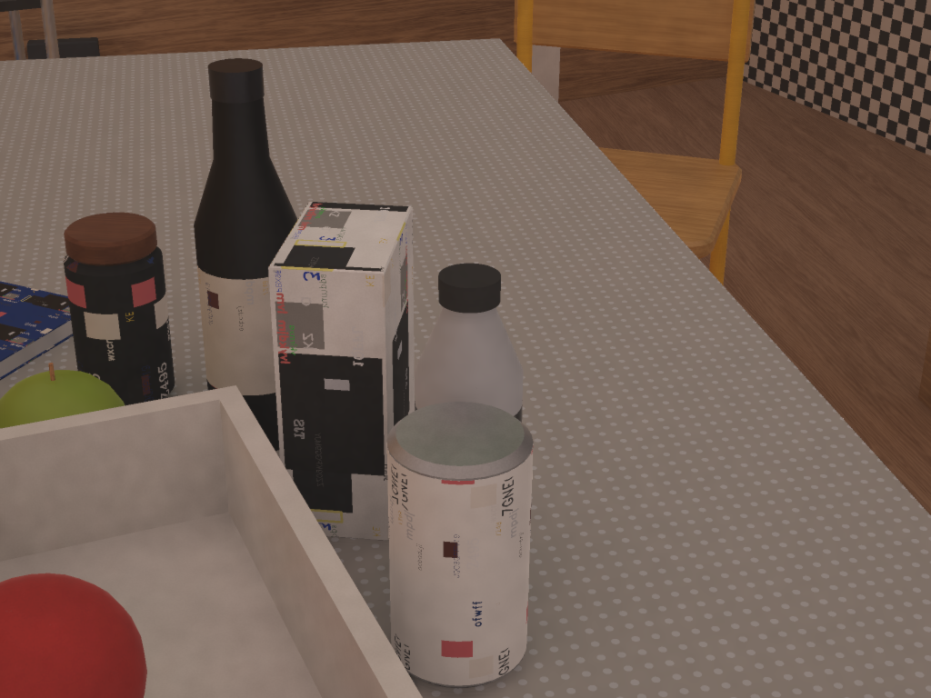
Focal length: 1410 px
When the box at pixel (x=344, y=357) and the can at pixel (x=459, y=542) are compared by distance to the camera, the closer is the can.
In this image, the depth of the bottle at pixel (x=240, y=241) is roughly 0.792 m.
From the lens, the jar at pixel (x=119, y=304) is about 0.859 m away.
The real-world distance between the surface at (x=698, y=288) and the bottle at pixel (x=240, y=241) is approximately 0.418 m.
The actual distance between the can at pixel (x=459, y=542) and the box at pixel (x=344, y=357) is close to 0.143 m.
